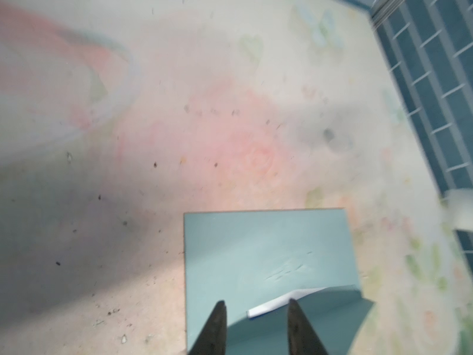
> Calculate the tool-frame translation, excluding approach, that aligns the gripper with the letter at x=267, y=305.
0.6 inches to the right, 3.8 inches down
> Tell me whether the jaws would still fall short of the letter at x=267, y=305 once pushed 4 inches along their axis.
No
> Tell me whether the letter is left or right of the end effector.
right
